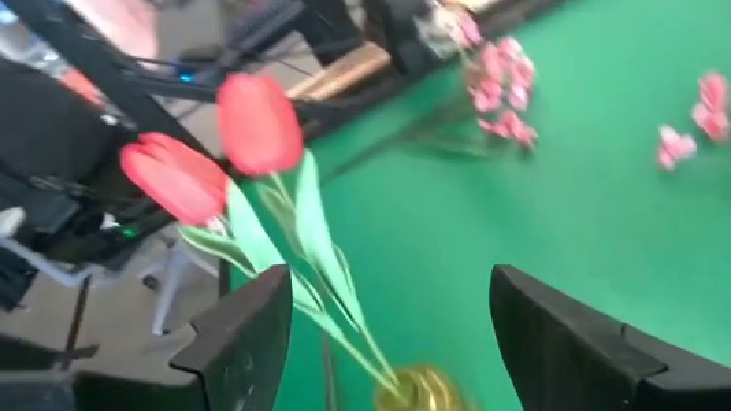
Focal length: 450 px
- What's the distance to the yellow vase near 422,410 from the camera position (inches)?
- 11.3in
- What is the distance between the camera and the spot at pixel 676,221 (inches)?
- 15.5in
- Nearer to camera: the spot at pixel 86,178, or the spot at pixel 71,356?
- the spot at pixel 86,178
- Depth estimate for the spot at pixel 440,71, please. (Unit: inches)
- 26.1in
